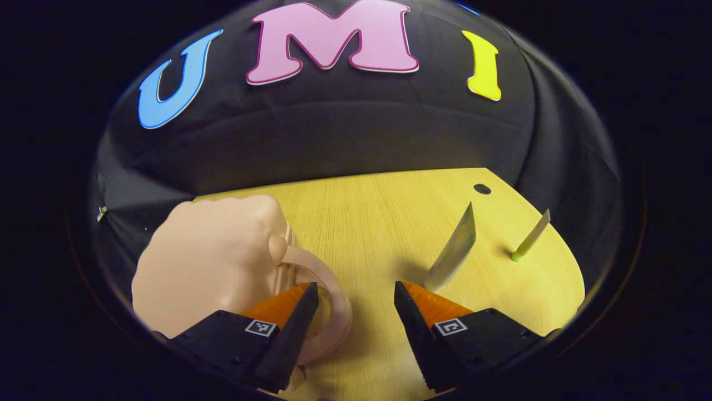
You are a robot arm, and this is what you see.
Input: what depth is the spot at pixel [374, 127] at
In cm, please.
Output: about 38.3 cm
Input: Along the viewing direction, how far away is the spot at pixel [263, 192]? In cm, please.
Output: about 48.8 cm
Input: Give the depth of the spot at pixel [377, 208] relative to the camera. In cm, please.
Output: about 40.0 cm
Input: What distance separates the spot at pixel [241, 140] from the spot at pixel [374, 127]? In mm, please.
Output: about 327 mm
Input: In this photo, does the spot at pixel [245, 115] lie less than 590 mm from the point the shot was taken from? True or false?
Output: true
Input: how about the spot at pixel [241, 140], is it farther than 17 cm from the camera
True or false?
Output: true
